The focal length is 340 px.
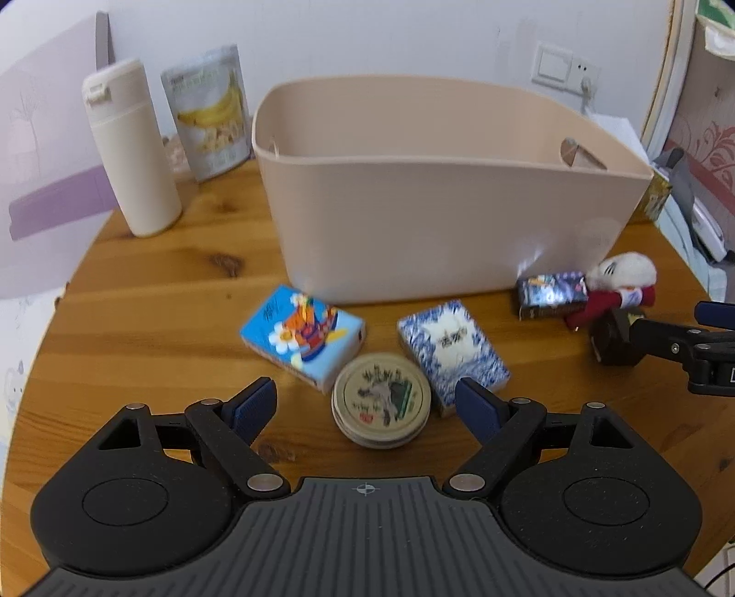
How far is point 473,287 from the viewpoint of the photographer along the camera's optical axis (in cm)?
22.8

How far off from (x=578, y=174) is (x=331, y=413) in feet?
0.63

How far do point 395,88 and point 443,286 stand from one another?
0.668ft

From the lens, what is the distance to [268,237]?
0.29 m

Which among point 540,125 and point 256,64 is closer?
point 540,125

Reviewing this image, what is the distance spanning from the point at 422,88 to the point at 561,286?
0.23 m

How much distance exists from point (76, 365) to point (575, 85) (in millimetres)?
872

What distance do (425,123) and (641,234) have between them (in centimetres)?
30.0

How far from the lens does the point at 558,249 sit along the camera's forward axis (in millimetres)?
208

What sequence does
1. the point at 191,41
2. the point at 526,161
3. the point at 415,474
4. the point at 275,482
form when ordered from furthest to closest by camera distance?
the point at 191,41, the point at 526,161, the point at 415,474, the point at 275,482

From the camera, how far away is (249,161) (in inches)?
15.35

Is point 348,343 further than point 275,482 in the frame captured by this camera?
Yes

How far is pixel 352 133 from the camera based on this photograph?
309 millimetres

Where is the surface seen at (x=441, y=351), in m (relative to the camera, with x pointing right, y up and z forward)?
(0.043, -0.028, 0.189)

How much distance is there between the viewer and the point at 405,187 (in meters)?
0.15

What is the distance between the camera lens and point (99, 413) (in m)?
0.17

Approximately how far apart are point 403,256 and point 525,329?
0.11m

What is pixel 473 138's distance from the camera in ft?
1.08

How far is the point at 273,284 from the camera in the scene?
25.0 centimetres

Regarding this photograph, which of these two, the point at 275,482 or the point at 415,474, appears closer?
the point at 275,482

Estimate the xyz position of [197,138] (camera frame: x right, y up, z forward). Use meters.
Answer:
(-0.191, 0.185, 0.325)

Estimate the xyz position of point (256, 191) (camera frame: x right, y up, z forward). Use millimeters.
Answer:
(-116, 116, 339)

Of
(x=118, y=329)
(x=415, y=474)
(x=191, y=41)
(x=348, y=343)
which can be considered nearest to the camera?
(x=415, y=474)
